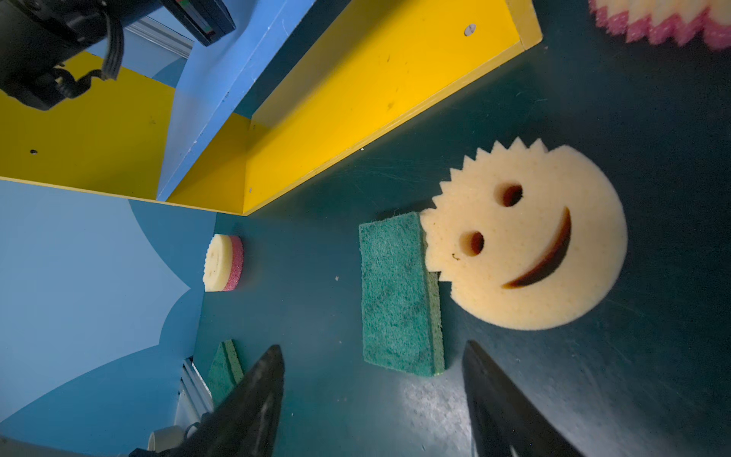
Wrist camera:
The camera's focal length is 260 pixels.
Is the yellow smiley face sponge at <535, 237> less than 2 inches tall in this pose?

yes

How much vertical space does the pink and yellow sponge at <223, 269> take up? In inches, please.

1.6 inches

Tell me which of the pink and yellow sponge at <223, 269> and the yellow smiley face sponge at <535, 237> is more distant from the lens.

the pink and yellow sponge

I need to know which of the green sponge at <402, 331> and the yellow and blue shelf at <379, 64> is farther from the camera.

the yellow and blue shelf

